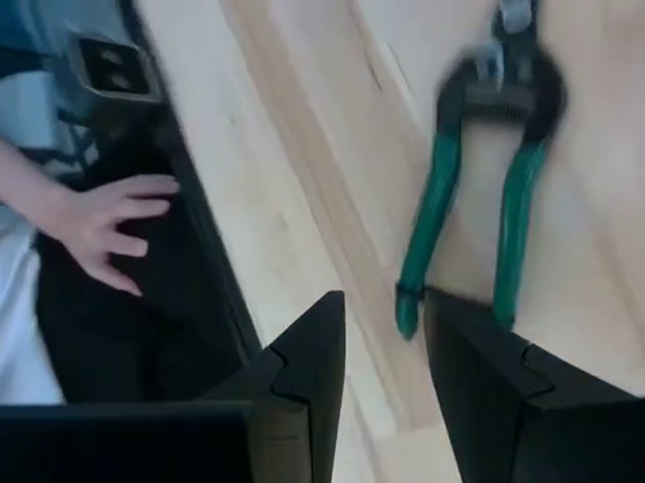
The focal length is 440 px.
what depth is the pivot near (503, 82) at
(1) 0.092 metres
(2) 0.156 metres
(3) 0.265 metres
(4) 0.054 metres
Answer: (2) 0.156 metres
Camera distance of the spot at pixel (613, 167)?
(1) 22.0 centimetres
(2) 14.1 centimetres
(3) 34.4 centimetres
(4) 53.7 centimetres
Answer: (2) 14.1 centimetres
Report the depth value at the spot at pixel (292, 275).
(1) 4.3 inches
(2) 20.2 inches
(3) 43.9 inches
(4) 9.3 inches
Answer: (4) 9.3 inches
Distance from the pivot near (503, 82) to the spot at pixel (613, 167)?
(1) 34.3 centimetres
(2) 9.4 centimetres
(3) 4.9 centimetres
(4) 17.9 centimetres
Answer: (3) 4.9 centimetres
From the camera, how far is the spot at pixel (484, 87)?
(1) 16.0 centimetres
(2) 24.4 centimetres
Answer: (1) 16.0 centimetres
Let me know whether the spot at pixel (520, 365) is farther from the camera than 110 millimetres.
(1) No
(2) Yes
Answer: (1) No
